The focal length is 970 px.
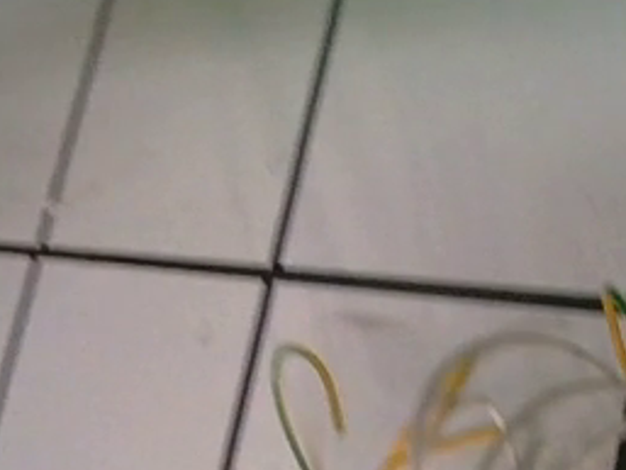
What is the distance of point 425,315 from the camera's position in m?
0.214

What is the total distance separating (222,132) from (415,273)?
0.270 ft

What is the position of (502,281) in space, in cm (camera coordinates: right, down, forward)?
(4.1, 1.0, 20.4)

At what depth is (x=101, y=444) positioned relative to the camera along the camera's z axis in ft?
0.877

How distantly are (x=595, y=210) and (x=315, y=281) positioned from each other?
73 mm

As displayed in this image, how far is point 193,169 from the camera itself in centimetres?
27.7

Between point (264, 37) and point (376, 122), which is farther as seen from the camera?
point (264, 37)

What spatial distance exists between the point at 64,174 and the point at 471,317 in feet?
0.526

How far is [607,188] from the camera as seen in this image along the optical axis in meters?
0.195

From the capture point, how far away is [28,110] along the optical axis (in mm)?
338

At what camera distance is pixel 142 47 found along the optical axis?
308 millimetres

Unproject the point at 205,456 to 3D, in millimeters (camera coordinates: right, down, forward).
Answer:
(-27, 56, 242)

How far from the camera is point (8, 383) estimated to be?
301 mm

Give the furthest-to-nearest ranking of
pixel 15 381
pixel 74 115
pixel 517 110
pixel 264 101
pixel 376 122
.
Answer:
pixel 74 115 > pixel 15 381 > pixel 264 101 > pixel 376 122 > pixel 517 110

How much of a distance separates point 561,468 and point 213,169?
0.437 ft

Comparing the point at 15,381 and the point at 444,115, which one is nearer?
the point at 444,115

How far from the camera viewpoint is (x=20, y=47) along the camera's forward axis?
0.352m

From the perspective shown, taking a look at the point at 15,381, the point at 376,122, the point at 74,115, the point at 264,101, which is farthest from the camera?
the point at 74,115

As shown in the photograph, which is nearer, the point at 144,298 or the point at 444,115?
the point at 444,115

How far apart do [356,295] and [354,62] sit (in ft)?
0.206

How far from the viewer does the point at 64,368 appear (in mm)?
286

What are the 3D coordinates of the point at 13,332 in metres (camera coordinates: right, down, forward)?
(-0.093, 0.031, 0.308)

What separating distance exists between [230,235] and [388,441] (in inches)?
3.06
